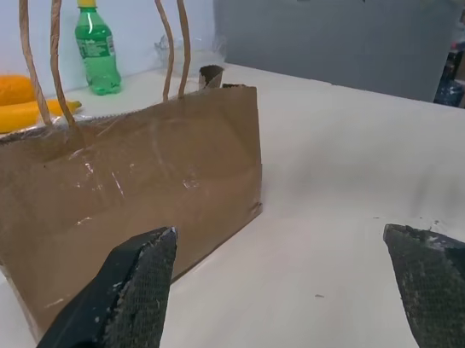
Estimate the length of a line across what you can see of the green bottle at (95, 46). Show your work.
Actual span: about 5.7 cm
Endpoints: (80, 50), (112, 43)
Span in pixels = sqrt((112 - 80)^2 + (50 - 43)^2) = 33 px
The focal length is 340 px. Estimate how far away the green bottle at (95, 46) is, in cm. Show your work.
Depth = focal length * actual span / span in pixels = 340 * 5.7 / 33 = 58.7 cm
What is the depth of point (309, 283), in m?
0.26
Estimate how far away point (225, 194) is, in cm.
28.2
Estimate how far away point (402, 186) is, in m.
0.37
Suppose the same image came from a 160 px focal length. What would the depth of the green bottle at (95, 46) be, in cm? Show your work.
Depth = focal length * actual span / span in pixels = 160 * 5.7 / 33 = 27.6 cm
